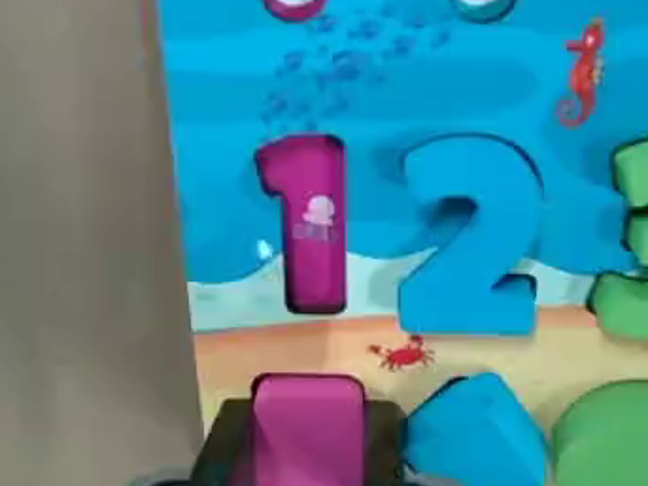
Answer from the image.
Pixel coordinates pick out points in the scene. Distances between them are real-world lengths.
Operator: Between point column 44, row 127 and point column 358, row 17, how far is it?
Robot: 6.8 cm
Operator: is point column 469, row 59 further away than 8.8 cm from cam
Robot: yes
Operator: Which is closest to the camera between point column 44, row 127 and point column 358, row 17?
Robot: point column 358, row 17
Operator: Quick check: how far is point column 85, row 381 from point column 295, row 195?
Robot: 7.3 cm
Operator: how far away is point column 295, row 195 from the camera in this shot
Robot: 12.9 cm
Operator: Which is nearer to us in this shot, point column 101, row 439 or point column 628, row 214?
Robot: point column 628, row 214
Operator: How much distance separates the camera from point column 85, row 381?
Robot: 16.8 cm
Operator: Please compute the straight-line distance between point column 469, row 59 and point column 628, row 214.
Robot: 3.9 cm
